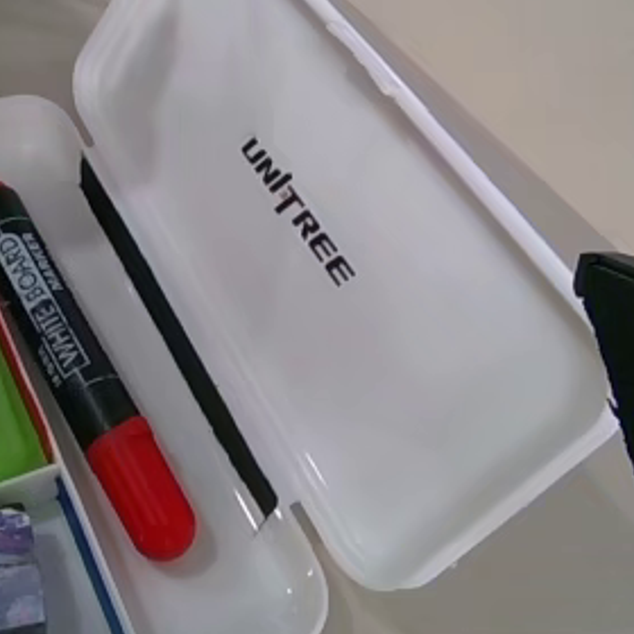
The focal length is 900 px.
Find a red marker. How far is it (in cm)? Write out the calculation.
Pixel: (112, 431)
Edge pixels: (50, 386), (108, 355)
Size in pixels = √((108 − 50)² + (386 − 355)²) = 66 px
Actual size ≈ 1.7 cm
Depth = focal length × actual size ÷ size in pixels = 900 × 1.7 ÷ 66 = 23.2 cm
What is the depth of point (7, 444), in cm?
20.7
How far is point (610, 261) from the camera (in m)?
0.098
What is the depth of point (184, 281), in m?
0.256
